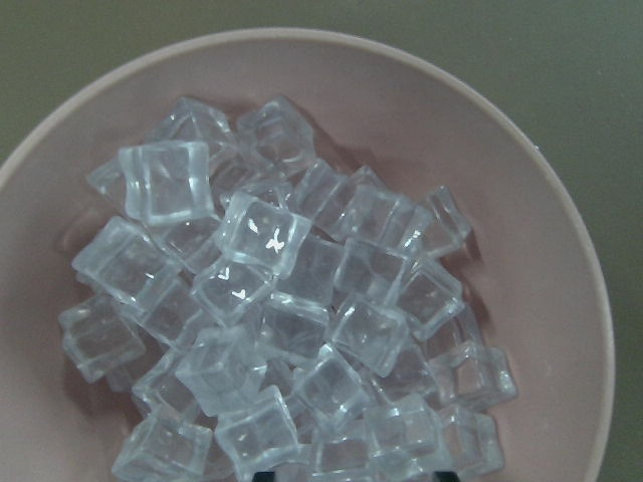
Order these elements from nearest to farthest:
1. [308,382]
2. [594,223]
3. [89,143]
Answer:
[89,143] < [308,382] < [594,223]

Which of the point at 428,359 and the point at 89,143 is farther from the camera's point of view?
the point at 428,359

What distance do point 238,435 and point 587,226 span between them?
21.0cm

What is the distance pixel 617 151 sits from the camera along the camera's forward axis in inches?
10.21

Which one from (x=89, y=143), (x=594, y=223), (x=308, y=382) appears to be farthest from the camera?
(x=594, y=223)

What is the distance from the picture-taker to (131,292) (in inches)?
6.10

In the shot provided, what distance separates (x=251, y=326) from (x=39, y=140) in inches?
3.48

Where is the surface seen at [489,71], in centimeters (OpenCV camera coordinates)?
(9.1, -9.4, 25.5)

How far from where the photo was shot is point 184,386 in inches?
6.56

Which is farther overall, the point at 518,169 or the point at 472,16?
the point at 472,16

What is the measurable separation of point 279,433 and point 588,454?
0.101m

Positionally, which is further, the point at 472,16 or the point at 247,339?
the point at 472,16

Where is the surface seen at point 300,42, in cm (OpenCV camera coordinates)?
(-0.7, -6.3, 14.6)

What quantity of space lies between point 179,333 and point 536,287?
13.0 cm

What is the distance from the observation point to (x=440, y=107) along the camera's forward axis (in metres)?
0.159

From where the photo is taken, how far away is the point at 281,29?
143 millimetres

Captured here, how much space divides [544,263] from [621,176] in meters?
0.137

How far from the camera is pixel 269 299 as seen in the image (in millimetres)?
167

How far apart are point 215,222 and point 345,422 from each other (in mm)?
85

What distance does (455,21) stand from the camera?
0.255 m

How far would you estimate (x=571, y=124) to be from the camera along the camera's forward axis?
25.8 centimetres

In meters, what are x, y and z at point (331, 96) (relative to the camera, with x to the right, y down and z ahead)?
(0.003, -0.054, 0.171)

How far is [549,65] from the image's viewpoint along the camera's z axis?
0.849ft
